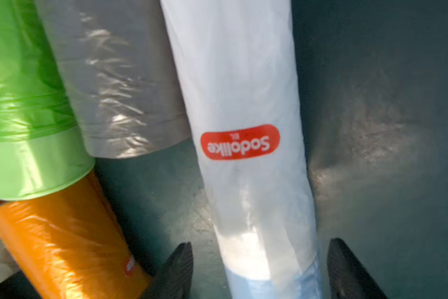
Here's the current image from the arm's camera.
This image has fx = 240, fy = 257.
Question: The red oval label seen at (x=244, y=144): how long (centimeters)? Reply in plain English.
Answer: The length of the red oval label seen at (x=244, y=144) is about 2.7 centimeters.

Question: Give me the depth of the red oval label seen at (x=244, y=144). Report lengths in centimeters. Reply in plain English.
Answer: From the lens, the red oval label seen at (x=244, y=144) is about 7.7 centimeters away.

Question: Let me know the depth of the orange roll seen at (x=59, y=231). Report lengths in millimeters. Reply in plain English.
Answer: The z-distance from the camera to the orange roll seen at (x=59, y=231) is 125 millimeters.

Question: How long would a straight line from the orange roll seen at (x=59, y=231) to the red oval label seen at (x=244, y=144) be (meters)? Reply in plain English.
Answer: The Euclidean distance from the orange roll seen at (x=59, y=231) to the red oval label seen at (x=244, y=144) measures 0.118 meters.

